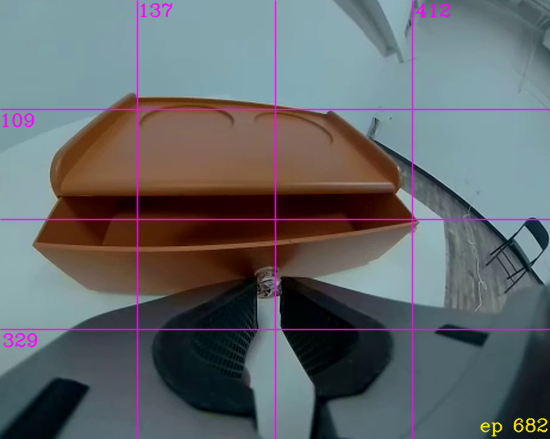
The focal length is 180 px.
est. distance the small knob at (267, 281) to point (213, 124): 13 cm
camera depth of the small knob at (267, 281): 11 cm
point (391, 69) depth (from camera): 175 cm
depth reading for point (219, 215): 15 cm
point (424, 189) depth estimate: 211 cm
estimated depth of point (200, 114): 14 cm
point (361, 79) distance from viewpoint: 135 cm
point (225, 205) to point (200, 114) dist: 9 cm
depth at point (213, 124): 13 cm
